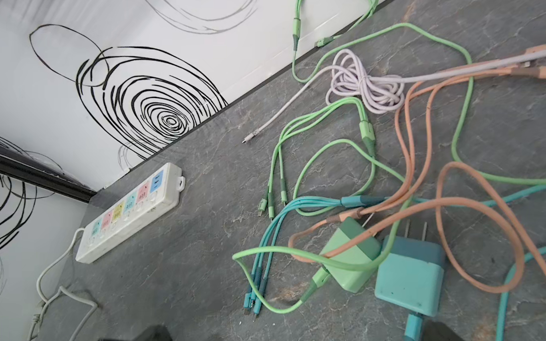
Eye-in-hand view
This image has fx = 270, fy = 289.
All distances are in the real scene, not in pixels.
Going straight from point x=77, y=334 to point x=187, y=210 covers 0.316 m.
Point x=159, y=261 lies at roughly 0.447 m from the camera.
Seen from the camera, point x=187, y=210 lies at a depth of 0.459 m.
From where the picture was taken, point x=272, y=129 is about 0.404 m away.
